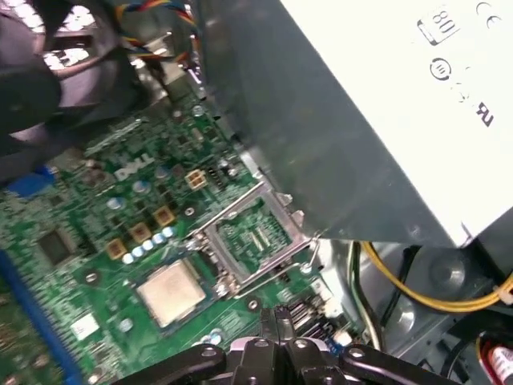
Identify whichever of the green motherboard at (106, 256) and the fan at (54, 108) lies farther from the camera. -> green motherboard
